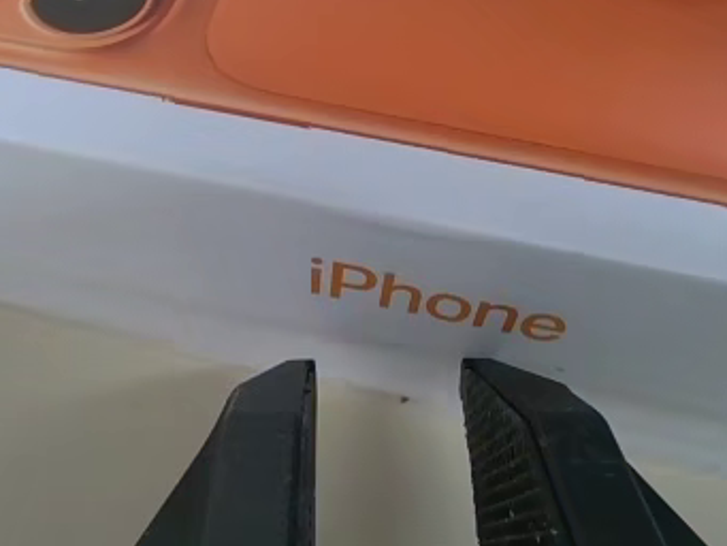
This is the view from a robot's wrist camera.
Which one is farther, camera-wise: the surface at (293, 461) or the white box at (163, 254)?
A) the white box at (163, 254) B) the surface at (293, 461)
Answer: A
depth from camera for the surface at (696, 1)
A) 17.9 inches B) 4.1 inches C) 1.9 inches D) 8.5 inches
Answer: B
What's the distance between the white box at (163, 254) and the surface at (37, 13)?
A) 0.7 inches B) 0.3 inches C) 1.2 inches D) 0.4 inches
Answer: C
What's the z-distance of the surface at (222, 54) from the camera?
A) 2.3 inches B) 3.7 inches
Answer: B
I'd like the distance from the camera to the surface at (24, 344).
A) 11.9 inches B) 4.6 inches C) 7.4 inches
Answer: B
